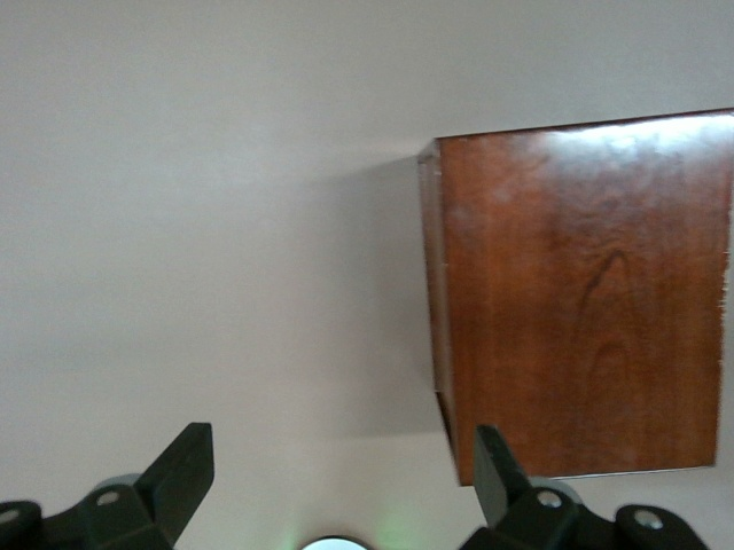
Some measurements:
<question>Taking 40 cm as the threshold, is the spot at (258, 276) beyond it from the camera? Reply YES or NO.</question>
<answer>YES</answer>
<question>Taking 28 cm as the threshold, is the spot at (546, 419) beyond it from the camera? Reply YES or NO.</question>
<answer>YES</answer>
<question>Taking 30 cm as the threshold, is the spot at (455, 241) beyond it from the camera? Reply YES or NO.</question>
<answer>YES</answer>
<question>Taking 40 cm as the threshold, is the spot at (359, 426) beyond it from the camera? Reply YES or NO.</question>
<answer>YES</answer>
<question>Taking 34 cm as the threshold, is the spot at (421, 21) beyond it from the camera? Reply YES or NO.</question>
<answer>YES</answer>
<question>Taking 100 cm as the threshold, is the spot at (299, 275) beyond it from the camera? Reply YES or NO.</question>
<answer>NO</answer>
